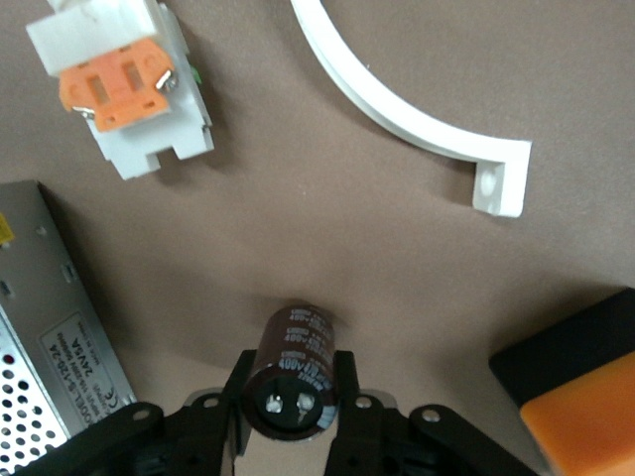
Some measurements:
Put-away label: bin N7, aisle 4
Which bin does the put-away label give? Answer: The label gives bin N7.
i need the depth for pixel x=376, y=120
Use metres. Answer: 0.137
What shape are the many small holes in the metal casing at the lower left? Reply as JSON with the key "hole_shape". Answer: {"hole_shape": "round"}
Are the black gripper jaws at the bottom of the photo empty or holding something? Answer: Holding something
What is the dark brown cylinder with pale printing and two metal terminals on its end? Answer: It is an electrolytic capacitor.
